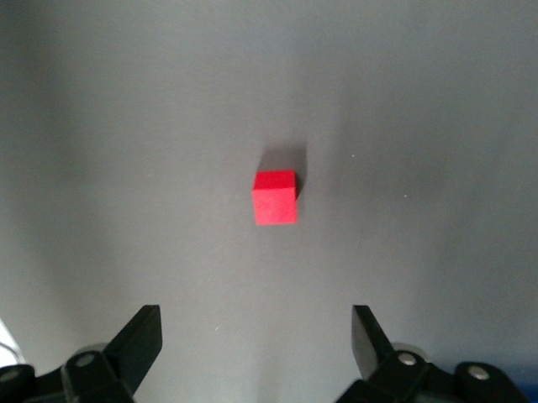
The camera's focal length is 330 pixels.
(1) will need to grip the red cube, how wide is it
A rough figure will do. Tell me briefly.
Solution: Best guess: 3 centimeters.
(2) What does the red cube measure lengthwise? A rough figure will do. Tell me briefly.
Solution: I make the red cube about 5 centimeters.
